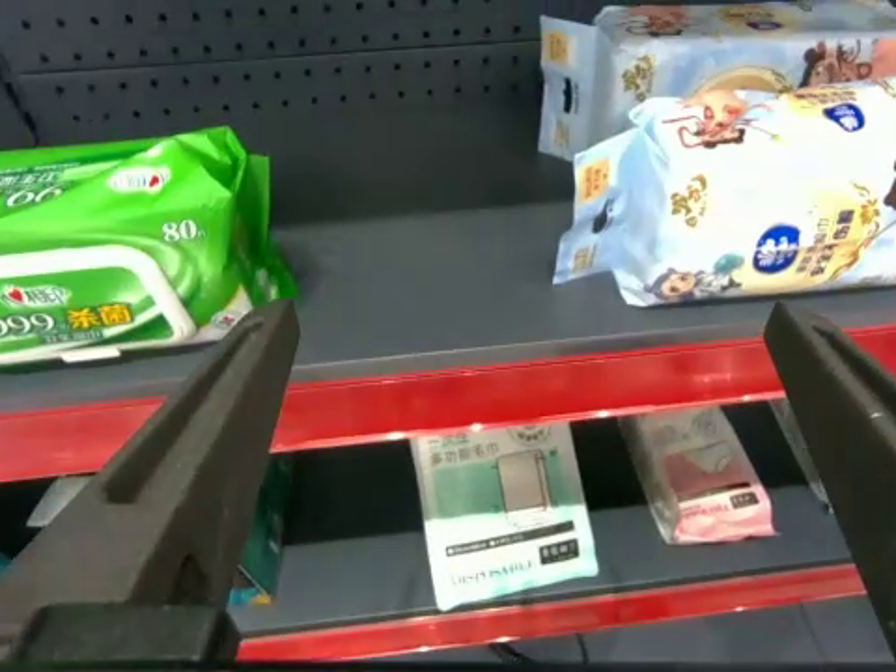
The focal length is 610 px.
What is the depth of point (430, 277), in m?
0.39
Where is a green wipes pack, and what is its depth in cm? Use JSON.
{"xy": [73, 252], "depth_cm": 27.6}
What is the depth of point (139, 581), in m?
0.07
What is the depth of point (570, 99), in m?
0.43
